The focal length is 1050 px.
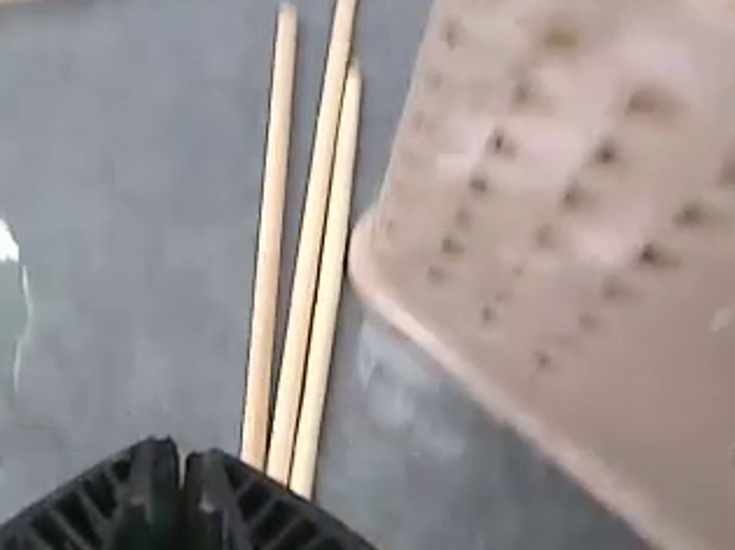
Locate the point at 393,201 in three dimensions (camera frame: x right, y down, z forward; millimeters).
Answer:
(6, -16, 237)

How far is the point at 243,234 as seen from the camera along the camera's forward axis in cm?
28.1

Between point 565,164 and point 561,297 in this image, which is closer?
point 565,164

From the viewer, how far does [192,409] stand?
0.26 m

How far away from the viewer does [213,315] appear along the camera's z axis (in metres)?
0.27

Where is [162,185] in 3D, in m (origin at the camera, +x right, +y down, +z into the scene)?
(-0.056, -0.025, 0.284)

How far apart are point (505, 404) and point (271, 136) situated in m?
0.10

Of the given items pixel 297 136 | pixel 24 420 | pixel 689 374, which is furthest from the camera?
pixel 297 136

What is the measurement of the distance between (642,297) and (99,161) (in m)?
0.16

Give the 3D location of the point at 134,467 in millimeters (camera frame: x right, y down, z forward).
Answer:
(-28, 24, 126)

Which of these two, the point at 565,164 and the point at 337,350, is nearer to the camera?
the point at 565,164

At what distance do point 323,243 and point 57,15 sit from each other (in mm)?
105

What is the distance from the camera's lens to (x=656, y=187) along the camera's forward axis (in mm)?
169

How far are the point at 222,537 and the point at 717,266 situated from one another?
96 millimetres

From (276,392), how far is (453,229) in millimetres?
69

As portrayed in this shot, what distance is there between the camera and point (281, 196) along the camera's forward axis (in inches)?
11.14

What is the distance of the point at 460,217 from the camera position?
0.22 meters

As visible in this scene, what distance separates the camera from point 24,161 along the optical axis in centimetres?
28.1

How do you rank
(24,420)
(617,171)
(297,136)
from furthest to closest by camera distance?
(297,136) → (24,420) → (617,171)

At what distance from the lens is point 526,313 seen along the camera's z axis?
0.23m

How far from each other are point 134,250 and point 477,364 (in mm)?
94

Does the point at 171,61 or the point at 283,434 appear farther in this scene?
the point at 171,61

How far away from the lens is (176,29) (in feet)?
1.00
